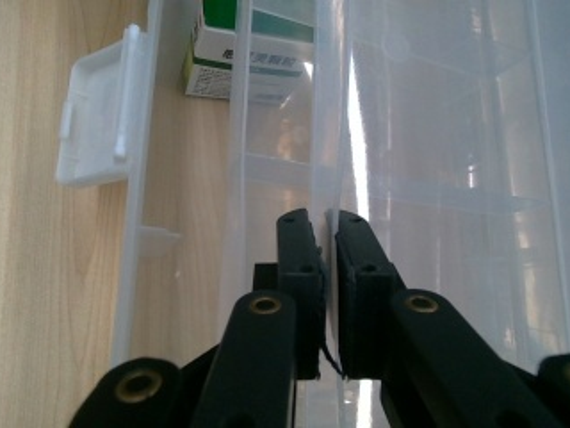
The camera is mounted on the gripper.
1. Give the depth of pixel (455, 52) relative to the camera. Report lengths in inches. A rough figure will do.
9
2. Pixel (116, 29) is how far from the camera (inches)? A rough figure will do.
11
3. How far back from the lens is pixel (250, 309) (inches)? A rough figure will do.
3
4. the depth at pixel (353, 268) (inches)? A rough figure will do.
3
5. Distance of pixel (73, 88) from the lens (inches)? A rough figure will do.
8
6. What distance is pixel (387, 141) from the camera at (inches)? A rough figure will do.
8
